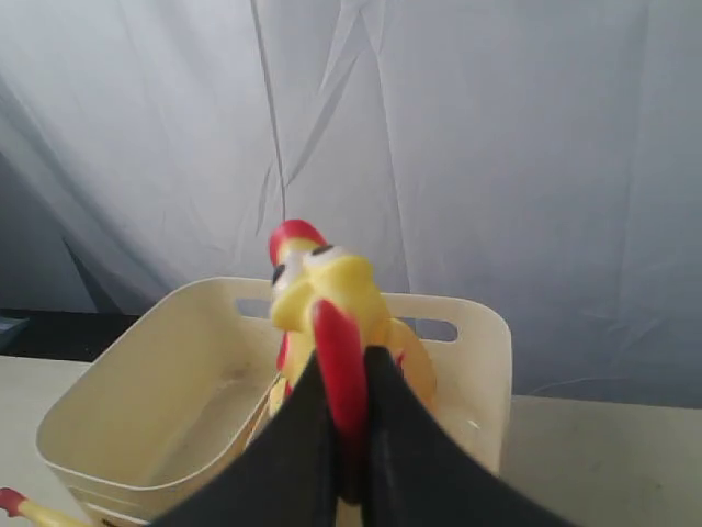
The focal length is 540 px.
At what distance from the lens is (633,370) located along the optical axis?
2.273 feet

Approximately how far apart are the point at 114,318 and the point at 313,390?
1225mm

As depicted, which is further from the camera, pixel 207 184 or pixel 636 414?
pixel 207 184

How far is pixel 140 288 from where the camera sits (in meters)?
1.00

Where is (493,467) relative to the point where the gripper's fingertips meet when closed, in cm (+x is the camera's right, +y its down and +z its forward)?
(9.9, 12.3, 25.1)

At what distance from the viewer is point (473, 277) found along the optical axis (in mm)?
683

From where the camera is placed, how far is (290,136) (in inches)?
25.53

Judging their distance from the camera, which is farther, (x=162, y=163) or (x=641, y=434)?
(x=162, y=163)

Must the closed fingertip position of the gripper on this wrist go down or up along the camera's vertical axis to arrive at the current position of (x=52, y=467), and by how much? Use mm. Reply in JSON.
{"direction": "down", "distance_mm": 134}

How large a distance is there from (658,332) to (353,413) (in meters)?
0.68

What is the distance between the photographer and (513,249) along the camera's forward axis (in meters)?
0.65

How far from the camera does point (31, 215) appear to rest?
1.04m

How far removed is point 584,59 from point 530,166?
0.12 m

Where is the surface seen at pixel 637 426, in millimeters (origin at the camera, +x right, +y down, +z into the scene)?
(283, 182, 535)

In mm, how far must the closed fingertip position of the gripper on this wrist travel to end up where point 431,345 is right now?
440

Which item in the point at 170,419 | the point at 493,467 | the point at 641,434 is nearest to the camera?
the point at 493,467

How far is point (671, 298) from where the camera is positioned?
62.1 centimetres

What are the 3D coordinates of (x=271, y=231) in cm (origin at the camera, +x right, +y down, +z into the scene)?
(-10.6, -1.3, 74.0)

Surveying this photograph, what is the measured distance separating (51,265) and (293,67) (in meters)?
0.79

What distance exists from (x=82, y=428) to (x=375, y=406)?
477mm

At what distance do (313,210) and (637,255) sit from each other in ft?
1.25

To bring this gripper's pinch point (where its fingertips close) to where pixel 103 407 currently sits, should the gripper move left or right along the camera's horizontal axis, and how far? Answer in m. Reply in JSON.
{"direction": "left", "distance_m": 0.227}

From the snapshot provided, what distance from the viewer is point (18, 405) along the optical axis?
680 millimetres

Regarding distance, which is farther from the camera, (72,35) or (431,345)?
(72,35)

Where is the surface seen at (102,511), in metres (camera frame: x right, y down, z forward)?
(-0.190, 0.208, 0.419)

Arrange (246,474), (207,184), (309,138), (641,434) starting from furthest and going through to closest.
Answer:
1. (207,184)
2. (309,138)
3. (641,434)
4. (246,474)

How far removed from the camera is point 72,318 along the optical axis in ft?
4.02
